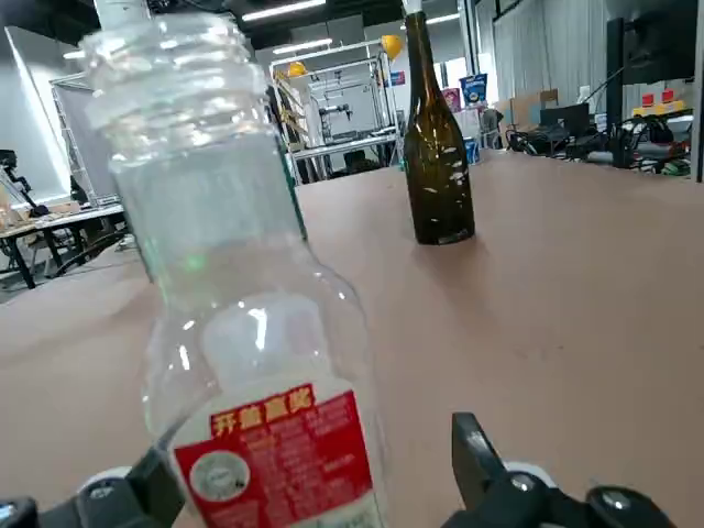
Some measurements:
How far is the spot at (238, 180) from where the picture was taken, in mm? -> 95 millimeters
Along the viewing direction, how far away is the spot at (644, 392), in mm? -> 241 millimeters
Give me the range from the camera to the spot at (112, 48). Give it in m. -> 0.087 meters
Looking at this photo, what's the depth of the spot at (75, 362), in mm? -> 439 millimeters
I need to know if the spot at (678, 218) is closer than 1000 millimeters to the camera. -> yes
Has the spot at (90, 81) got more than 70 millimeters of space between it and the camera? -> yes
